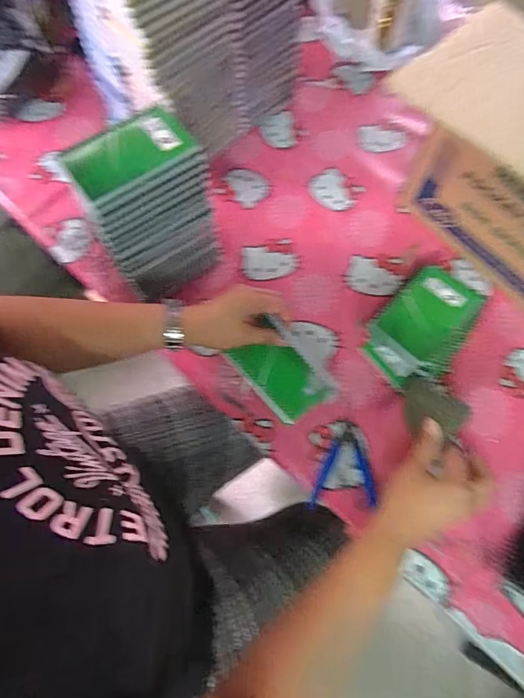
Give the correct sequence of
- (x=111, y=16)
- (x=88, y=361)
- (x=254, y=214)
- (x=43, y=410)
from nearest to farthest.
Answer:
(x=43, y=410) → (x=88, y=361) → (x=111, y=16) → (x=254, y=214)

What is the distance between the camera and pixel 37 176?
705mm

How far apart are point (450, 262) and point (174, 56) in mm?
476

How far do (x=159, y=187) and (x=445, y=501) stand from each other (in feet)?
1.437

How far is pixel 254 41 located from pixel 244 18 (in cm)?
4.4

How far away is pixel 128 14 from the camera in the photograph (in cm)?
48.0

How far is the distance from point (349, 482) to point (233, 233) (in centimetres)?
39.9

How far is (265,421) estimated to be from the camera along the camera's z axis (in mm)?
554

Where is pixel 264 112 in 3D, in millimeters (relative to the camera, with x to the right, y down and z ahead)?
(5, -407, 731)

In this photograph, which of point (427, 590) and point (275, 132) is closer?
point (427, 590)

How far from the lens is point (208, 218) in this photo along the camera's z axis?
1.770 ft

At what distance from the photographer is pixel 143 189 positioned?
17.76 inches

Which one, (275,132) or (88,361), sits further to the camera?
(275,132)

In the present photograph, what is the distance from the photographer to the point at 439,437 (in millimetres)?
462

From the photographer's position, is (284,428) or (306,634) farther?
(284,428)

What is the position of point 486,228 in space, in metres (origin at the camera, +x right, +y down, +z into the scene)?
(0.304, -0.163, 0.578)

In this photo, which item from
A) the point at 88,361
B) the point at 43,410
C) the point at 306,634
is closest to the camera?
the point at 43,410

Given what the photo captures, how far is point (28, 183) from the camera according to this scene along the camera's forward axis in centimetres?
70.5

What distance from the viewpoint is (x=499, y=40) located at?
0.388 metres

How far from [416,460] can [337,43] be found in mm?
765

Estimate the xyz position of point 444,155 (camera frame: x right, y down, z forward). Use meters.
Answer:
(0.240, -0.254, 0.559)

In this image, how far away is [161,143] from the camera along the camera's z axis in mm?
458

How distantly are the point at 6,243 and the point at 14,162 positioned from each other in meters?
0.554
